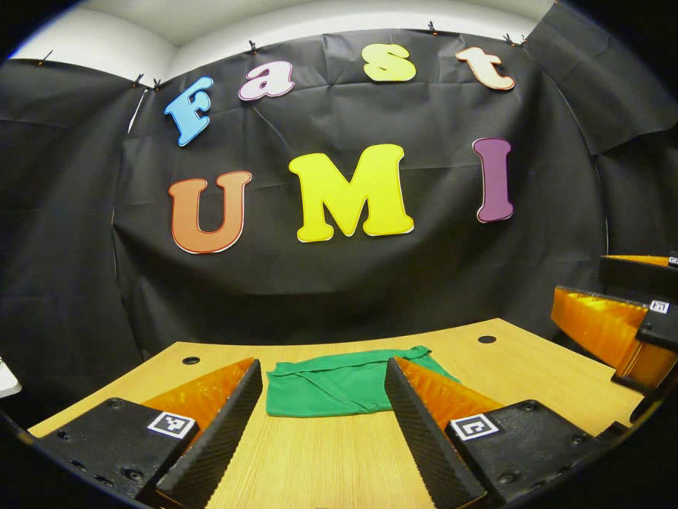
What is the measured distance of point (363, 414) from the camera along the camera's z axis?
13.21 inches

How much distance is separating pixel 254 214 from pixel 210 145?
332 mm

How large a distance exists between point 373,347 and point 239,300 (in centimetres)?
42.1

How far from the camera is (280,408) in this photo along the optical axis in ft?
1.15

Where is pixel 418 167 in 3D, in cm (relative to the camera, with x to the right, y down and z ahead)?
(22.8, -27.7, 62.0)

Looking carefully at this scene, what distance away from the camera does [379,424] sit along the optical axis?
30.5cm

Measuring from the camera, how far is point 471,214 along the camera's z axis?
627 millimetres

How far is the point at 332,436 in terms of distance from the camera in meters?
0.28

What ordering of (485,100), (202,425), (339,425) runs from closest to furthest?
(202,425)
(339,425)
(485,100)

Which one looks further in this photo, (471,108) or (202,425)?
(471,108)

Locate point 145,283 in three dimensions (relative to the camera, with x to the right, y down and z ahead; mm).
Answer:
(-678, 117, 653)

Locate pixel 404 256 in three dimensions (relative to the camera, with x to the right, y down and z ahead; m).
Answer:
(0.180, 0.005, 0.651)

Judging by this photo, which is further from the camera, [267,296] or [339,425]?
[267,296]

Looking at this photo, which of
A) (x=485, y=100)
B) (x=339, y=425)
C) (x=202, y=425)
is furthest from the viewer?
(x=485, y=100)

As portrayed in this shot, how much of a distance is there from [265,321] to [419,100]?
35.75 inches

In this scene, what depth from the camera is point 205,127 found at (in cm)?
63.5

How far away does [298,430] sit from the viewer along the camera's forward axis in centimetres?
29.6

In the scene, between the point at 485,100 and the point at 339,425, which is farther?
the point at 485,100

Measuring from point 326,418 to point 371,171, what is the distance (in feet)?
2.18

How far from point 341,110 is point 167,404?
0.79 metres

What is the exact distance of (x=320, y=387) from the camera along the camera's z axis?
0.42m

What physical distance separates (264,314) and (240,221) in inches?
12.63

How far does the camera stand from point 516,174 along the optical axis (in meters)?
0.59
